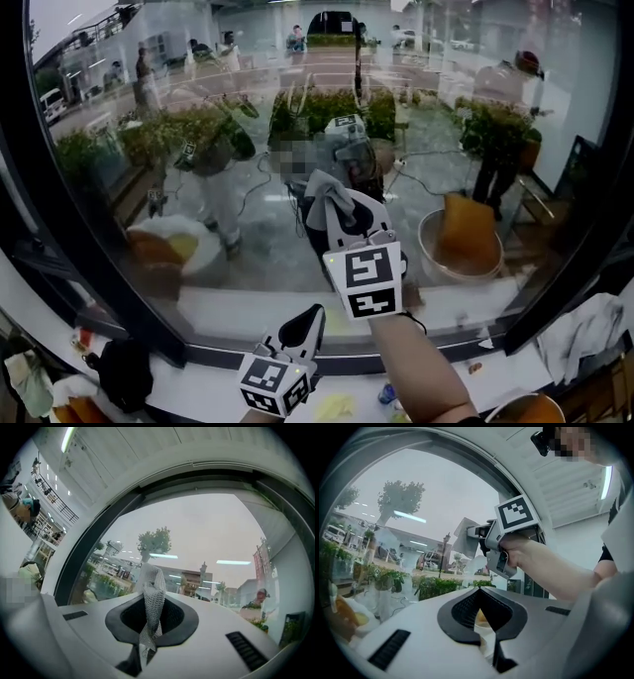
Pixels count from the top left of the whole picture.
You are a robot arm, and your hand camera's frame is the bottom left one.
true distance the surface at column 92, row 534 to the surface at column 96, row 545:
0.115m.
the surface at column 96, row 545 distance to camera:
0.603m.
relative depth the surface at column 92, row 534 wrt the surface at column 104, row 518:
-0.086m.
